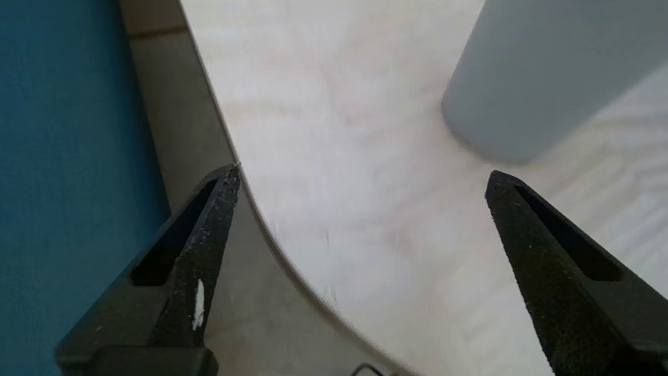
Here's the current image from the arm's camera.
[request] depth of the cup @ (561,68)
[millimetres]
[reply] Roughly 137 mm.
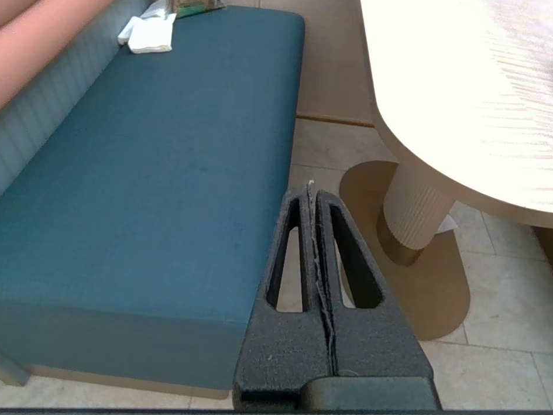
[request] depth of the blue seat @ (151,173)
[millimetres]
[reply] Roughly 761 mm.
